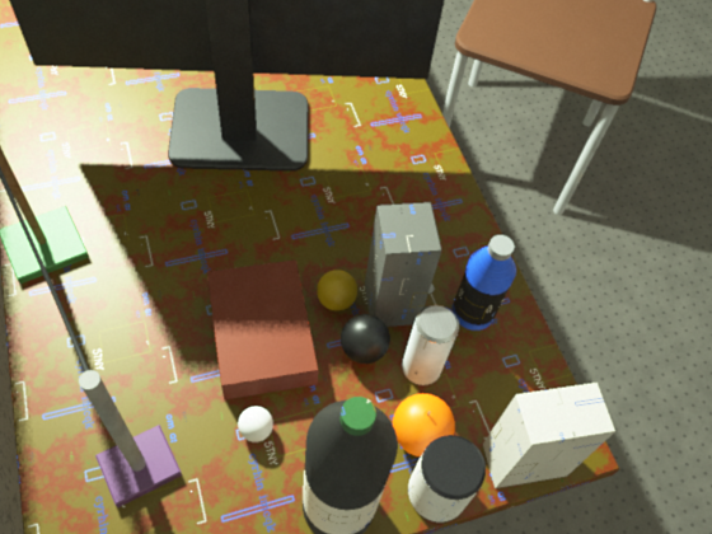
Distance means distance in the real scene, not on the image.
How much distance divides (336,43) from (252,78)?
0.430 feet

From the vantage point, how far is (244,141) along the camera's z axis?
1.179m

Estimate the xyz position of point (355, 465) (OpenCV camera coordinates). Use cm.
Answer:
(-0.1, 18.0, 65.8)

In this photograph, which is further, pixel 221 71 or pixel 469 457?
pixel 221 71

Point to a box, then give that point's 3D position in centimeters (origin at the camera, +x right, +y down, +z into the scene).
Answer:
[261, 329], at (-12.4, 8.3, 96.1)

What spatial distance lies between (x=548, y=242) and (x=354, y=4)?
1.213 meters

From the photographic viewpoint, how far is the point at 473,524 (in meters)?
1.615

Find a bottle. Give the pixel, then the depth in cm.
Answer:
(485, 284), 93.8 cm

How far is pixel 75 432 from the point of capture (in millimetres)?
915

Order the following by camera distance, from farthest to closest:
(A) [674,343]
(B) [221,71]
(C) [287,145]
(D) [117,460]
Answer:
(A) [674,343], (C) [287,145], (B) [221,71], (D) [117,460]

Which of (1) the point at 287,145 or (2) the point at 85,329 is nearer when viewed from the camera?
(2) the point at 85,329

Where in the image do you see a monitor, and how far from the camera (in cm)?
(234, 46), 102.0 cm

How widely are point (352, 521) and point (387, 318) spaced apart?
0.307m

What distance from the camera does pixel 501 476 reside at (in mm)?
887

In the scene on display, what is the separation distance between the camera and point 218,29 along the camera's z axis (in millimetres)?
996

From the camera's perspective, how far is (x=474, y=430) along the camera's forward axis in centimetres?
95.7

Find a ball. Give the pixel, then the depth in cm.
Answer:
(365,338), 94.6 cm

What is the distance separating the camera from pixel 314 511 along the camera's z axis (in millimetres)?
793

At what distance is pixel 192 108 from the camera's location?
120.9 centimetres

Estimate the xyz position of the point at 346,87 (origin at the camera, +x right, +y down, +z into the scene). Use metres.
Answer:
(-0.017, -0.312, 1.276)

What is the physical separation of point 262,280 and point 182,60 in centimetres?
35.0
